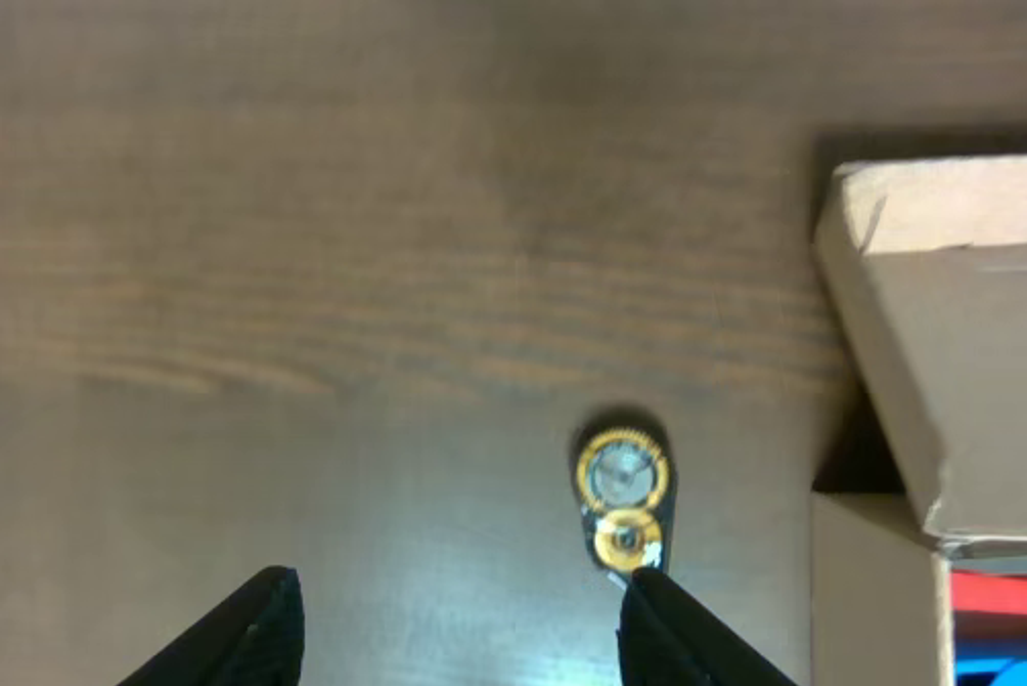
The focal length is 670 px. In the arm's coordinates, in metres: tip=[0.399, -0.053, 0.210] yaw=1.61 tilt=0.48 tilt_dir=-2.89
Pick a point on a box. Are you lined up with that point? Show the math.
Box: at (962, 238)
Spot straight below the gripper: (502, 449)
Gap right in the picture ≈ 0.187 m
Gap up in the picture ≈ 0.093 m
Picture right, in the arm's axes = (cos(yaw), sin(yaw)) = (cos(1.61), sin(1.61)) = (-0.039, 0.999)
Picture up, in the arm's axes = (-sin(yaw), cos(yaw)) = (-0.999, -0.039)
Move = gap right * picture right + gap up * picture up = 0.187 * (-0.039, 0.999) + 0.093 * (-0.999, -0.039) = (-0.100, 0.183) m
Goal = tip + move = (0.399, -0.053) + (-0.100, 0.183) = (0.299, 0.130) m
Distance to move = sqrt((-0.100)^2 + 0.183^2) = 0.209 m
Lined up (within 0.02 m)? 0.209 >= 0.02, so no
